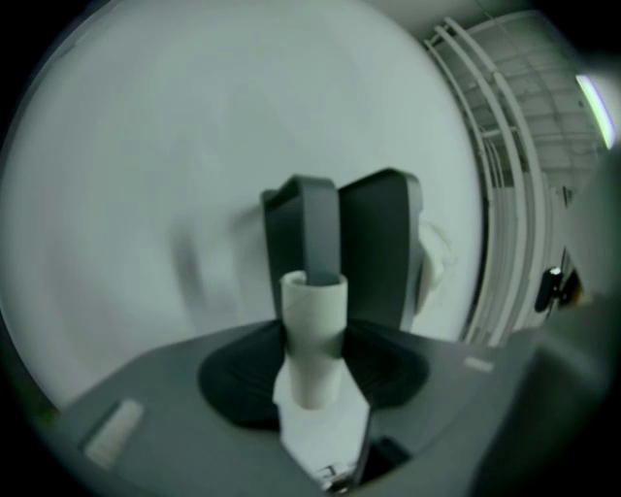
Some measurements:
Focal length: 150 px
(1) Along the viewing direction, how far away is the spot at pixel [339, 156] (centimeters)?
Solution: 17.2 centimeters
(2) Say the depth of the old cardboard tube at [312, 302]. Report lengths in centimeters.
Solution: 7.3 centimeters
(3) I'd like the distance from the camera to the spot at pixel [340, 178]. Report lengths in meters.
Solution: 0.176 meters
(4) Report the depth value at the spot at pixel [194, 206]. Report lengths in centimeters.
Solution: 12.2 centimeters
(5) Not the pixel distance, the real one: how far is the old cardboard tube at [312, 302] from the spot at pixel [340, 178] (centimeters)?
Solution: 16.1 centimeters
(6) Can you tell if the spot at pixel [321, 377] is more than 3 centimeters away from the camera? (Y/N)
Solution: Y
